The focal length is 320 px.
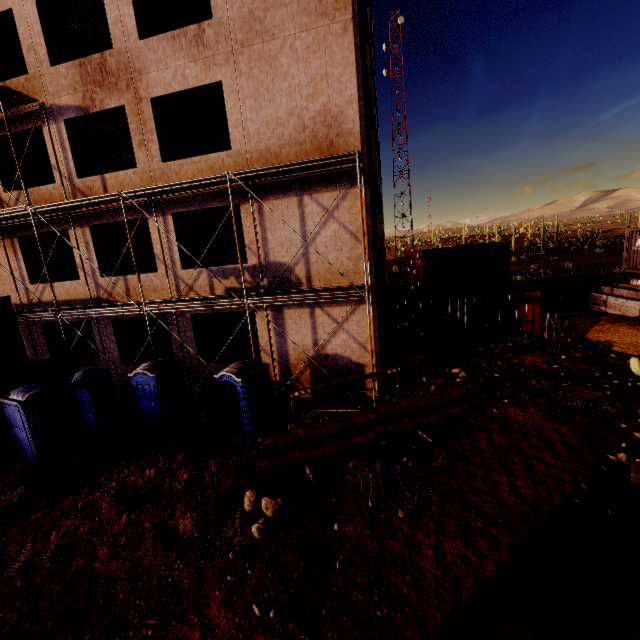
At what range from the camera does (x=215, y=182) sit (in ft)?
35.8

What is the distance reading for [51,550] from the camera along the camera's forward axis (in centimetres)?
688

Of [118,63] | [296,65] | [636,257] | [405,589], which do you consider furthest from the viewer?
[636,257]

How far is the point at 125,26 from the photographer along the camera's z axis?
36.9 ft

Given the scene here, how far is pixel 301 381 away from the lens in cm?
1283

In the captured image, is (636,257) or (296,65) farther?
(636,257)

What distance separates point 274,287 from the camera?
40.0 feet

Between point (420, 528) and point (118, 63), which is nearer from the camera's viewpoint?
point (420, 528)

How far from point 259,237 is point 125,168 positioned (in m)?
15.2

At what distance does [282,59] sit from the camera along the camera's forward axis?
1040 centimetres

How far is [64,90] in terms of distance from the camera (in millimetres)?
12258

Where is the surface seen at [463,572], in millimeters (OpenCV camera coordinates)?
(2501, 4401, 5578)

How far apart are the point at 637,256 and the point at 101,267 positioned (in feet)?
95.3

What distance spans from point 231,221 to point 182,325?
24.0 ft

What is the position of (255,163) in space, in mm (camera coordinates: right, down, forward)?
(-2282, -5536, 11320)

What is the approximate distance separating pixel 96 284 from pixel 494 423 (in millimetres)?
16341

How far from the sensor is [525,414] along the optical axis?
32.9 feet

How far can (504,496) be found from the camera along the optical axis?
7.10 m

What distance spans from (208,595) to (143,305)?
30.0ft

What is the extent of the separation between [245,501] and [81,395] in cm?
709

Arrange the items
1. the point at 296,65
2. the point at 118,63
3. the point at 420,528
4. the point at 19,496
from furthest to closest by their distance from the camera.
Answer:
the point at 118,63
the point at 296,65
the point at 19,496
the point at 420,528

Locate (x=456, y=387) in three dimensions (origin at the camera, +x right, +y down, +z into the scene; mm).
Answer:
(4382, 2167, 10273)

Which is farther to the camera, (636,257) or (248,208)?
(636,257)
